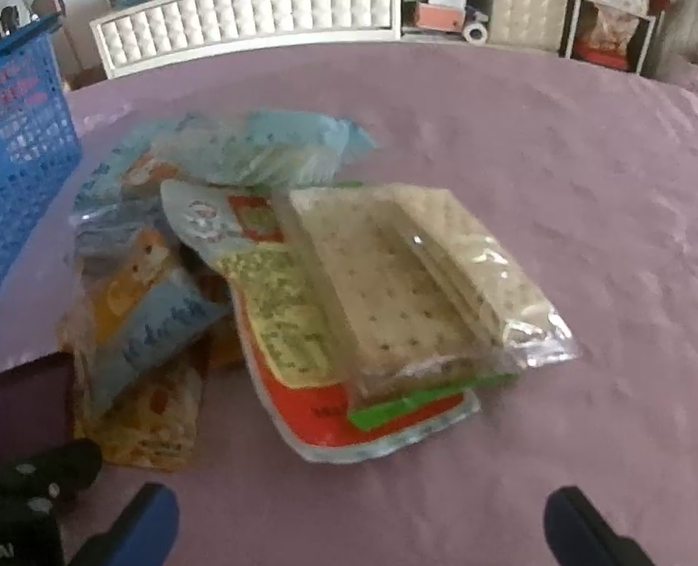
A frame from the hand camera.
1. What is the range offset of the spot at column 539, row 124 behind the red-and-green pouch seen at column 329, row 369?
0.134 meters.
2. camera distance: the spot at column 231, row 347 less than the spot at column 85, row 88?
Yes.
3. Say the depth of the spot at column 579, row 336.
0.162 meters.
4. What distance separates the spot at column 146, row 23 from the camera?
1.315 meters.
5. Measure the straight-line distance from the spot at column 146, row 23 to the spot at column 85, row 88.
1.245 meters.
